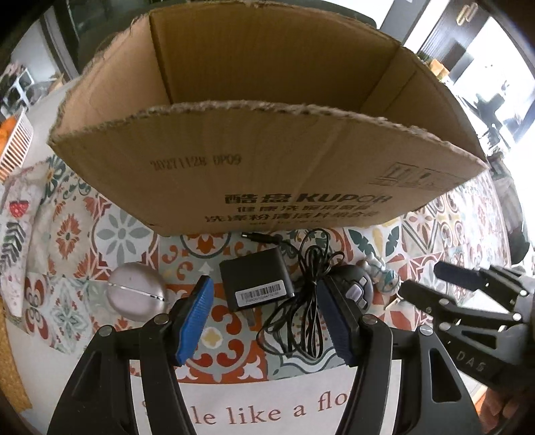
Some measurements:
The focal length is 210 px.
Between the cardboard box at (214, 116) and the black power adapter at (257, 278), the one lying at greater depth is the black power adapter.
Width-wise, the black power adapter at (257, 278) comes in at 0.05 m.
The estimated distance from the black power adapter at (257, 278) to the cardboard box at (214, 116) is 0.12 m.
